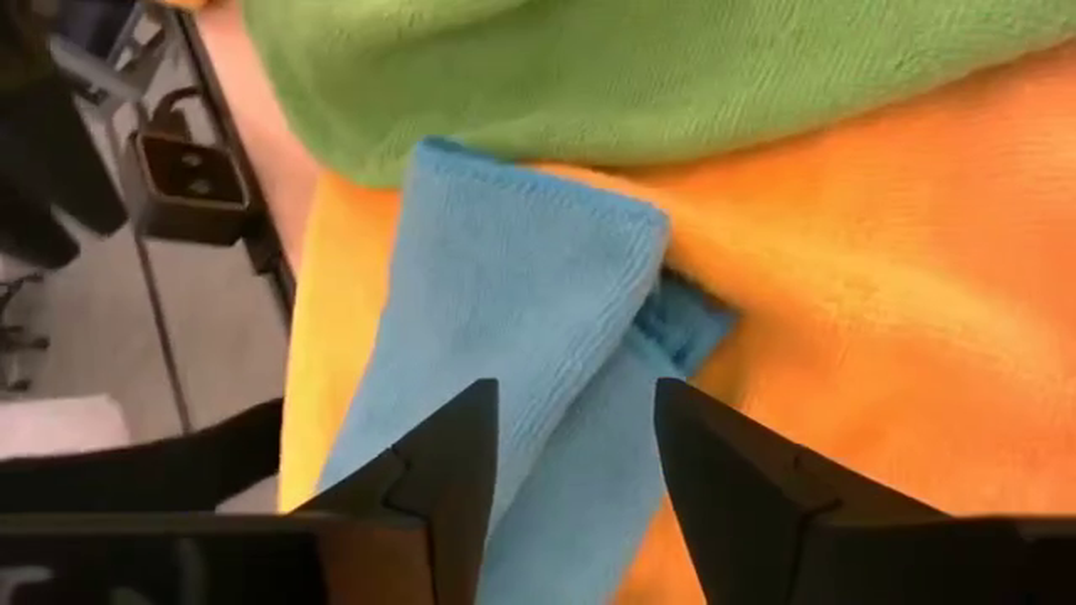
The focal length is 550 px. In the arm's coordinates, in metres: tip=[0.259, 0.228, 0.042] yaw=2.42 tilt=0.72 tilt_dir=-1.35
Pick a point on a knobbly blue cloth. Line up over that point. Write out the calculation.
Knobbly blue cloth: pixel (535, 303)
Spot straight below the gripper: (673, 380)
Error right in the image ≈ -0.026 m
Error up in the image ≈ 0.020 m
Image right, in the arm's axes = (cos(yaw), sin(yaw)) = (cos(2.42), sin(2.42)) = (-0.751, 0.661)
Image up, in the arm's axes = (-sin(yaw), cos(yaw)) = (-0.661, -0.751)
Move = error right * image right + error up * image up = -0.026 * (-0.751, 0.661) + 0.020 * (-0.661, -0.751) = (0.006, -0.032) m
Target = tip + move = (0.259, 0.228) + (0.006, -0.032) = (0.265, 0.196) m
Length of the move = sqrt(0.006^2 + (-0.032)^2) = 0.033 m
Lined up before the move (within 0.02 m)? 0.033 >= 0.02, so no
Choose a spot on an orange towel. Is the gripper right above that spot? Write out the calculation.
Orange towel: pixel (876, 232)
Spot straight below the gripper: (673, 380)
Error right in the image ≈ 0.048 m
Error up in the image ≈ 0.037 m
Image right, in the arm's axes = (cos(yaw), sin(yaw)) = (cos(2.42), sin(2.42)) = (-0.751, 0.661)
Image up, in the arm's axes = (-sin(yaw), cos(yaw)) = (-0.661, -0.751)
Move = error right * image right + error up * image up = 0.048 * (-0.751, 0.661) + 0.037 * (-0.661, -0.751) = (-0.061, 0.004) m
Target = tip + move = (0.259, 0.228) + (-0.061, 0.004) = (0.198, 0.232) m
Length of the move = sqrt((-0.061)^2 + 0.004^2) = 0.061 m
Lined up (within 0.02 m)? 0.061 >= 0.02, so no
